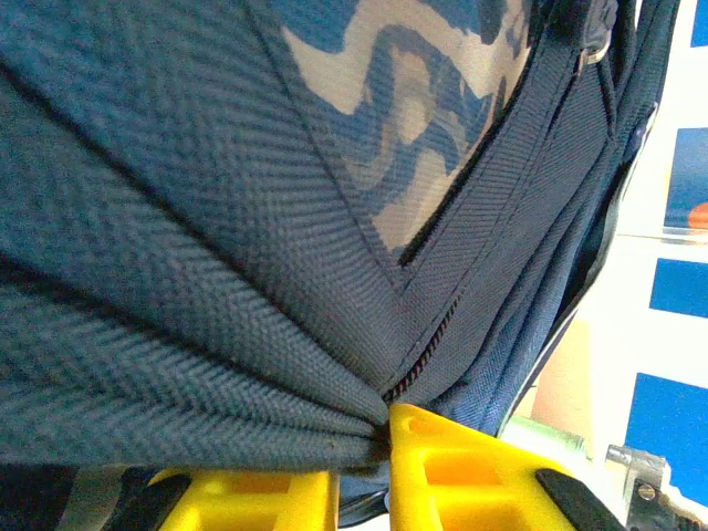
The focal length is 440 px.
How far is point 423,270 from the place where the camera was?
10.4 cm

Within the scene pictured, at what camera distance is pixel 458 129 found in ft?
0.354

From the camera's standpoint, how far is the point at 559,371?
756 mm

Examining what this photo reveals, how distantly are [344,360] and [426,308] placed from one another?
3.6cm

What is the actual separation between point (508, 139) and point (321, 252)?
0.264ft

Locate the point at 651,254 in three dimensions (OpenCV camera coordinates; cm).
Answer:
(52.7, -1.4, 76.7)

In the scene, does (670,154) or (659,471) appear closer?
(659,471)

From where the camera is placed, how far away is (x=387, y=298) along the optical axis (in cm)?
9.1

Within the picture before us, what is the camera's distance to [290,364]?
0.211ft

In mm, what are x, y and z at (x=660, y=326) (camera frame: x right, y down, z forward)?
(508, 106, 714)

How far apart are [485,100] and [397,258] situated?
0.051 metres

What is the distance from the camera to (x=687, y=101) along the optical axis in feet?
1.689

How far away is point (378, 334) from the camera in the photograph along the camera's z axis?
88 millimetres

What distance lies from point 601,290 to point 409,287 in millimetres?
809

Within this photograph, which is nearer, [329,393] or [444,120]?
[329,393]

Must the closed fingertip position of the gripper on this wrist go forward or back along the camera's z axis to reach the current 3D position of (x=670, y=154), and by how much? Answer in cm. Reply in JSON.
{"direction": "forward", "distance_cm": 50.6}

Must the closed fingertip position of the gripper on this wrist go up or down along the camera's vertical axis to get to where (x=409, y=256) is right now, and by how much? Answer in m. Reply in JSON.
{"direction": "up", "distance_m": 0.036}

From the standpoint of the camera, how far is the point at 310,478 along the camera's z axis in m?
0.064

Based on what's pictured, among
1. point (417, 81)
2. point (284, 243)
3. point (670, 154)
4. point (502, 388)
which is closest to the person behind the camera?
point (284, 243)

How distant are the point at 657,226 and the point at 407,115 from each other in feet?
2.782

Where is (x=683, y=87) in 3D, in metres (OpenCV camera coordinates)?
(0.382, -0.204, 0.501)

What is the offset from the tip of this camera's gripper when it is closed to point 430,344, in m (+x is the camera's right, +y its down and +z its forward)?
(0.018, -0.013, 0.020)

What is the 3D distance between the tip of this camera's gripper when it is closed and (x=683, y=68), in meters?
0.588

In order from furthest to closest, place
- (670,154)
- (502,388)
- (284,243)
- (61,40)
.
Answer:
(670,154) > (502,388) > (284,243) > (61,40)

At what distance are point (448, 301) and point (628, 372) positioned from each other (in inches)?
29.41

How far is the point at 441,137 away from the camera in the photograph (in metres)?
0.104

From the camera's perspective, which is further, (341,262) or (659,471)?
(659,471)
